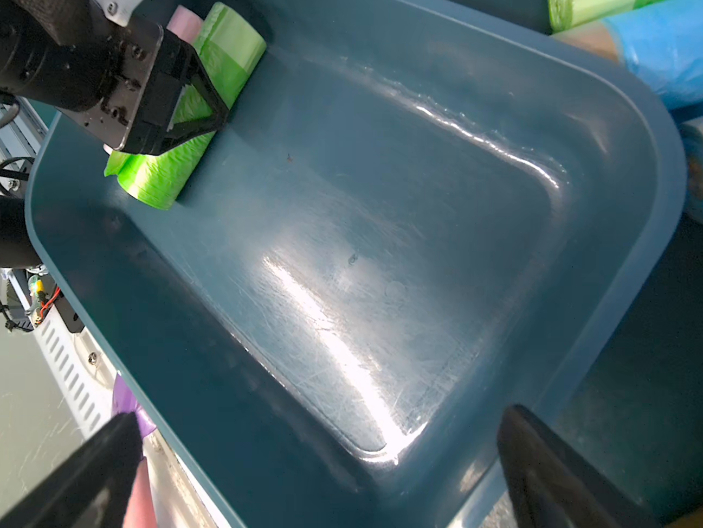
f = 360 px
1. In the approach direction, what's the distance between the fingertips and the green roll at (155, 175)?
19.3 centimeters in the pointing direction.
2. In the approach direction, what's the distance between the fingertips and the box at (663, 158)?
6.5 centimeters in the pointing direction.
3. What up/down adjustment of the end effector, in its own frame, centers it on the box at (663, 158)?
The gripper should go 5.2 centimeters up.
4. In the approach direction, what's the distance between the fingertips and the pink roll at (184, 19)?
26.3 centimeters in the pointing direction.
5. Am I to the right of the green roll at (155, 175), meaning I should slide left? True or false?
True.
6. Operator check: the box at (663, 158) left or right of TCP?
Right, I think.
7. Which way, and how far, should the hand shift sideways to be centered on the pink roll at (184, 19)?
Around 10.0 centimeters to the left.
